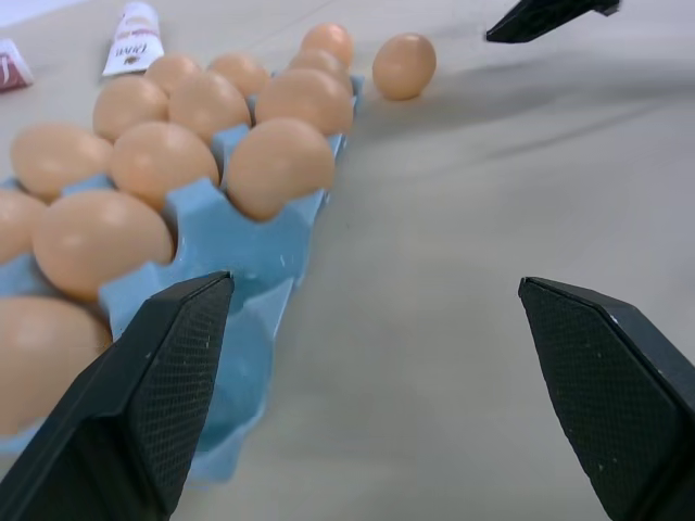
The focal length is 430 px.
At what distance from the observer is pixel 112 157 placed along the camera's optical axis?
0.19m

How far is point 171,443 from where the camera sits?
68mm

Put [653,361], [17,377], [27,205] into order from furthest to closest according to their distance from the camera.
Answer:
[27,205] → [17,377] → [653,361]

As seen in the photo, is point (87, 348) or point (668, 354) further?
point (87, 348)

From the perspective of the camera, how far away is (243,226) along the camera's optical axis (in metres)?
0.18

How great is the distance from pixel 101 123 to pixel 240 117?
7.5 centimetres

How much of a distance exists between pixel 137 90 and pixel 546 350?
23.8 cm

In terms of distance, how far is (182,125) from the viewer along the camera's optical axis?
0.727 feet

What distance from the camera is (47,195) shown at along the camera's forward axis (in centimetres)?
19.2

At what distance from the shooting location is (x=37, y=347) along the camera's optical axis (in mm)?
125

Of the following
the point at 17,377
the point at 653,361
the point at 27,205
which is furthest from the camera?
the point at 27,205

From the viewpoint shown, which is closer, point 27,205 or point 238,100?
point 27,205

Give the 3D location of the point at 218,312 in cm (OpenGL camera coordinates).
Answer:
(-2.8, -1.1, -9.4)

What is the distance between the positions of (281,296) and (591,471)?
11.1cm

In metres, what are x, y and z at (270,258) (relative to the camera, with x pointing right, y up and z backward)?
(-0.032, 0.001, -0.180)

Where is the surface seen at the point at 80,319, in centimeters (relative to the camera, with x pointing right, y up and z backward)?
(-8.6, -1.9, -13.7)

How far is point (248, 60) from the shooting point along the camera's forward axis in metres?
0.26

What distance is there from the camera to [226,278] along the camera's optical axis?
0.10 metres

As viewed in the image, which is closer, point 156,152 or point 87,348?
point 87,348

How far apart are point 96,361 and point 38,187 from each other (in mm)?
169

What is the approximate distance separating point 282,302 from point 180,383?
8.7 centimetres

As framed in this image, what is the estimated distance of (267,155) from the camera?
0.592ft

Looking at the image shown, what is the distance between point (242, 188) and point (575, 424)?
0.493 ft
